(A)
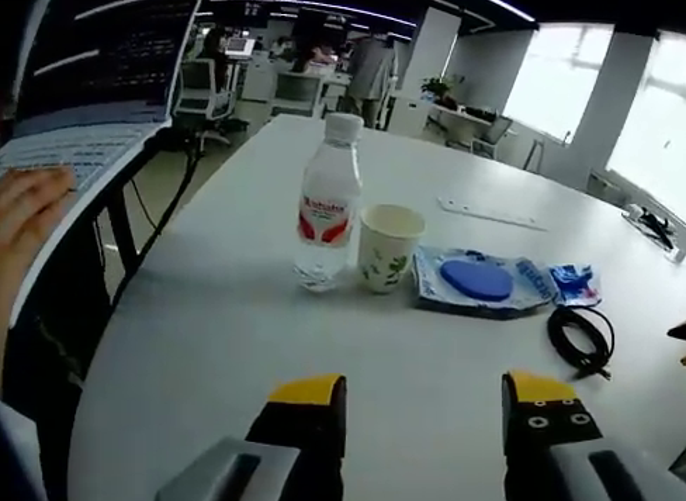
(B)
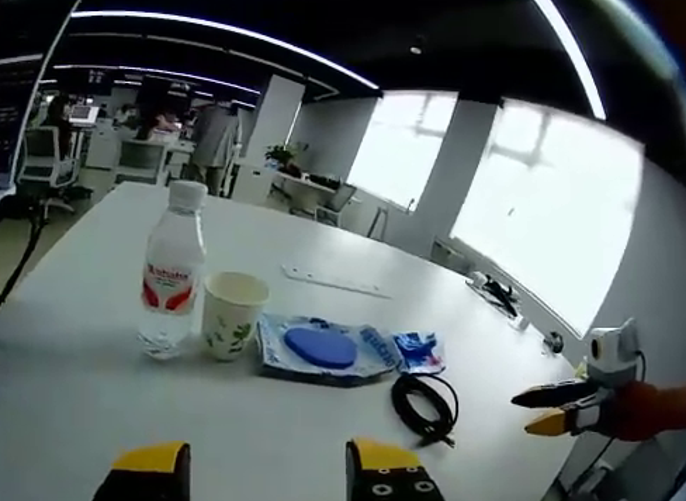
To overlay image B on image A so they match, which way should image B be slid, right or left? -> Right.
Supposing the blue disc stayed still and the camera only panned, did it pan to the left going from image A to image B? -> No.
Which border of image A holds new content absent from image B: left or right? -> Left.
